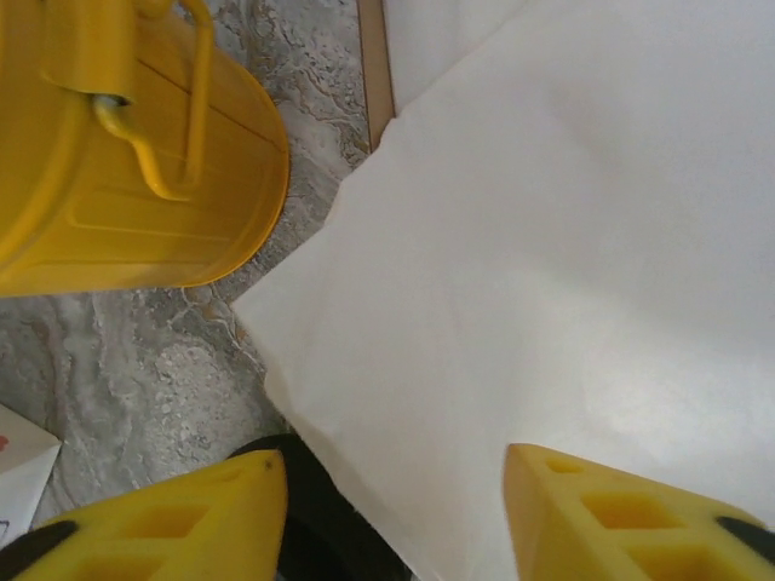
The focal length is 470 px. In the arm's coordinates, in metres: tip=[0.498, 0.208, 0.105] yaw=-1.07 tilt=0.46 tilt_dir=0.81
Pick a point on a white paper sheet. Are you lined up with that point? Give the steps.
White paper sheet: pixel (541, 269)
Going straight down, the gripper lands at: (420, 400)
Error right in the image ~ 0.038 m
Error up in the image ~ 0.041 m
Image right, in the arm's axes = (cos(yaw), sin(yaw)) = (cos(-1.07), sin(-1.07)) = (0.480, -0.877)
Image up, in the arm's axes = (-sin(yaw), cos(yaw)) = (0.877, 0.480)
Move = error right * image right + error up * image up = 0.038 * (0.480, -0.877) + 0.041 * (0.877, 0.480) = (0.054, -0.014) m
Goal = tip + move = (0.498, 0.208) + (0.054, -0.014) = (0.552, 0.194) m
Distance to move = sqrt(0.054**2 + (-0.014)**2) = 0.056 m
Lined up (within 0.02 m)? 0.056 >= 0.02, so no
